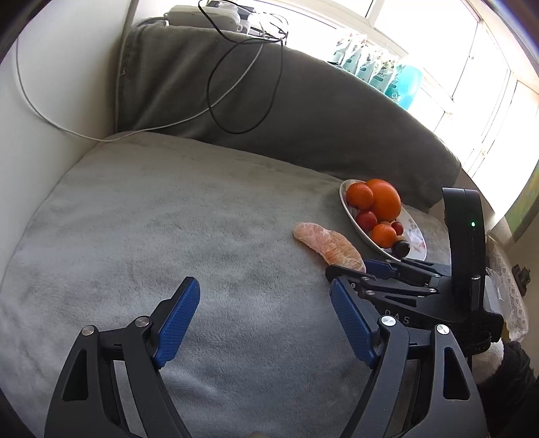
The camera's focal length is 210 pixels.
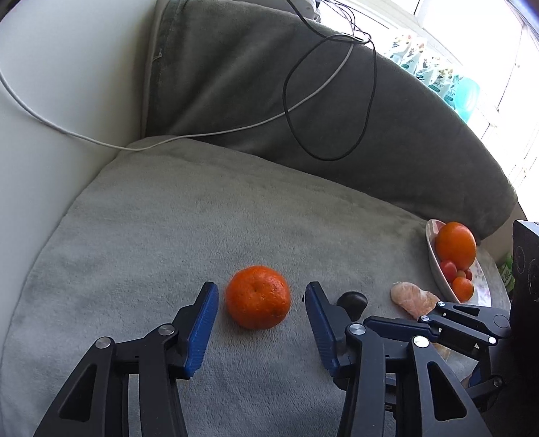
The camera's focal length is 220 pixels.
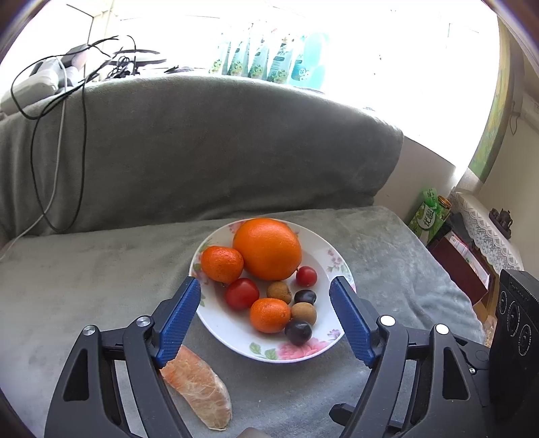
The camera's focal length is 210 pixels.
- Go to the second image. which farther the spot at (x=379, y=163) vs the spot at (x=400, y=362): The spot at (x=379, y=163).
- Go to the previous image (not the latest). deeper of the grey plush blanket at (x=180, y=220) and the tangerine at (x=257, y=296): The grey plush blanket.
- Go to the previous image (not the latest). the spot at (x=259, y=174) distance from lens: 25.0 cm.
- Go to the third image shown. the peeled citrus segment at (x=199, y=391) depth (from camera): 11.5 cm.
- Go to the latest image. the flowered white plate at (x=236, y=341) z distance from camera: 15.2 cm.
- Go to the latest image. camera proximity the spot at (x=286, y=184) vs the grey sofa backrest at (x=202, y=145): The grey sofa backrest at (x=202, y=145).
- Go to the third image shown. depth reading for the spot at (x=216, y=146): 24.7 cm.
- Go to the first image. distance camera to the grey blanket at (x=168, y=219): 19.0 cm.
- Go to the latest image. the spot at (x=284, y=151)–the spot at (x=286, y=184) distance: 6.3 cm.
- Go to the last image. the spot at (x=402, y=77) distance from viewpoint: 101.1 cm.
